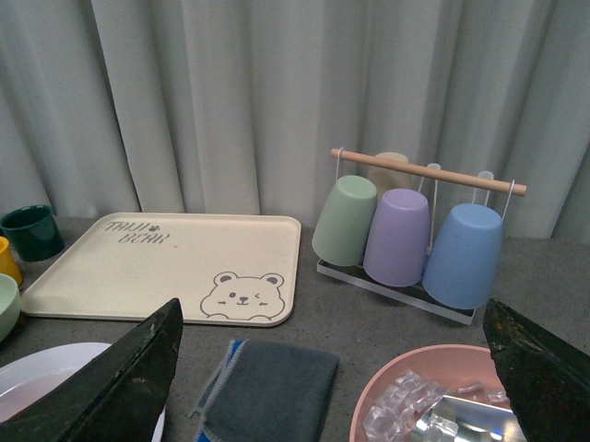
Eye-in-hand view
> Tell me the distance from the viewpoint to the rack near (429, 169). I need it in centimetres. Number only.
49.1
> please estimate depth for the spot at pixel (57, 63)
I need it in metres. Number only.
0.562
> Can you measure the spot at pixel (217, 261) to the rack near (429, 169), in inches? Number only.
13.9
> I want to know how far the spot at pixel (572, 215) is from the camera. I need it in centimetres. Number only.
64.9
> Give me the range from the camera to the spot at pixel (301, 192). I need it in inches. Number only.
26.3
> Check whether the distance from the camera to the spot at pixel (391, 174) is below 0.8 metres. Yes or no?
yes
